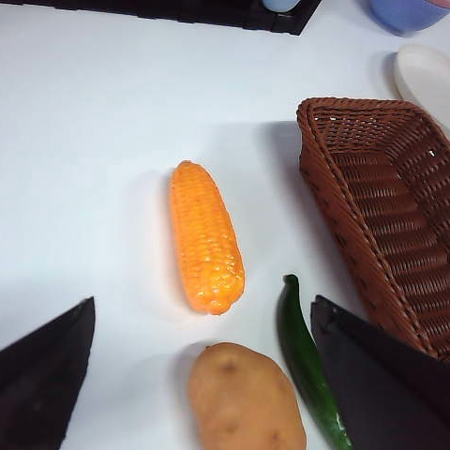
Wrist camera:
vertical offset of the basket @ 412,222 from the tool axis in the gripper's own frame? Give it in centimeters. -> 7.9cm down
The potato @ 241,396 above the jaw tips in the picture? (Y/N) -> N
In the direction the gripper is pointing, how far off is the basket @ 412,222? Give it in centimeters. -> 29.7cm
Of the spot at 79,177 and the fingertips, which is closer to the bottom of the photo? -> the fingertips
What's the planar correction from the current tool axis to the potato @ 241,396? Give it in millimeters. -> 22mm right, then 107mm down
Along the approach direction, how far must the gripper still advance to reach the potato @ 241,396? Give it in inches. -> 3.2in
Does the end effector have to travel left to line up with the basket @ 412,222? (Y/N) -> N
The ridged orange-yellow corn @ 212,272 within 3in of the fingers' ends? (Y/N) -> N
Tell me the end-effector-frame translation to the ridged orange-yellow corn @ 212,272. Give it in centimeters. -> 0.6cm right, then 6.6cm down, then 15.7cm forward
